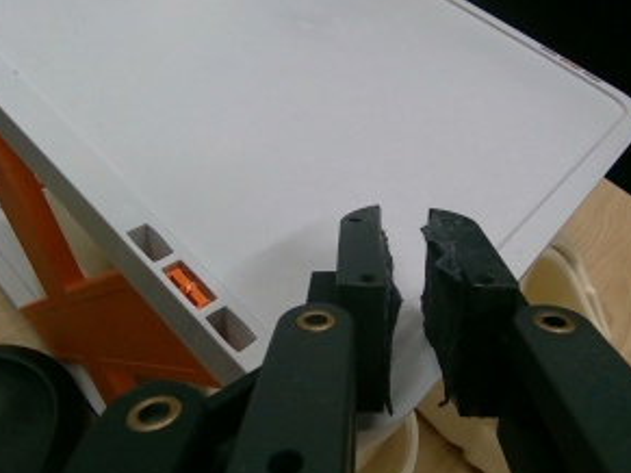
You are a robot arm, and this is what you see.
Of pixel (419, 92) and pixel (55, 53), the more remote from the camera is pixel (419, 92).
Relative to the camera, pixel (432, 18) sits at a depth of 24.0 centimeters.
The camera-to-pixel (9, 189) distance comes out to 13.9 centimeters.
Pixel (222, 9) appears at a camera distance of 19.1 centimeters.
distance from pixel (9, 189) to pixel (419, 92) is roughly 14.1 centimeters
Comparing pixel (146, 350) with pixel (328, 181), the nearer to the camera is pixel (328, 181).
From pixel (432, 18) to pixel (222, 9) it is 11.1 centimeters.
